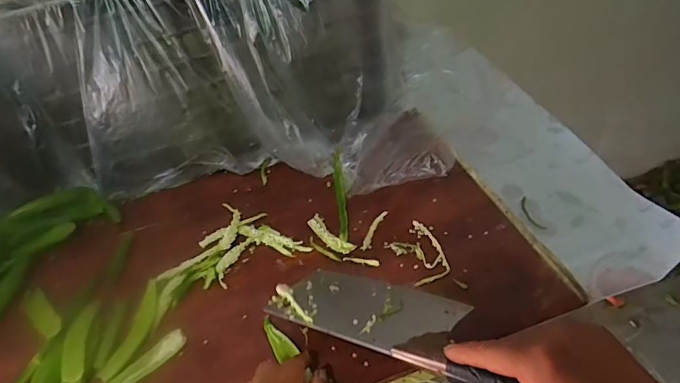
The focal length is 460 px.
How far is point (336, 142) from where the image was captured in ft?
2.165

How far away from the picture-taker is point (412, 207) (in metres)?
0.580

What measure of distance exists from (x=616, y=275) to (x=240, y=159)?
0.489m

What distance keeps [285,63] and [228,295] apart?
0.279 m

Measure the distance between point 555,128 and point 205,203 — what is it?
51.5 cm

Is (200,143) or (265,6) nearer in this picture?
(265,6)

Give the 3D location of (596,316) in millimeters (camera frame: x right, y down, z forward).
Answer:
(714, 348, 1262)

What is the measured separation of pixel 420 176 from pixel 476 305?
19.7cm

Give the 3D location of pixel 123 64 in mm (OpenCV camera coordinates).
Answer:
(-250, -147, 528)

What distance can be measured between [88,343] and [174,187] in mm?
251

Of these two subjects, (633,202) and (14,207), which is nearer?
(633,202)

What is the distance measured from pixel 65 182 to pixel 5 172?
2.97 inches

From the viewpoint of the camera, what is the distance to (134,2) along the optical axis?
0.513 m

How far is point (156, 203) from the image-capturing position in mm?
650

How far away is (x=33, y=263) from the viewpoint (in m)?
0.589

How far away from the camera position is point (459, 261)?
1.652 feet

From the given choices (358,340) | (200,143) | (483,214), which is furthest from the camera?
(200,143)

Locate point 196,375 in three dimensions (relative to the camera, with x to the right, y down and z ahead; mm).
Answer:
(-143, 184, 456)

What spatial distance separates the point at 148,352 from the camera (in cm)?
47.0

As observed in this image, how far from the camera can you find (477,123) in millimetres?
696

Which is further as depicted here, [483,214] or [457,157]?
[457,157]

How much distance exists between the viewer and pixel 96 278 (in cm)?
55.4

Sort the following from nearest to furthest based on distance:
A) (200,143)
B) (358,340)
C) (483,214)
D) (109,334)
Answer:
(358,340), (109,334), (483,214), (200,143)
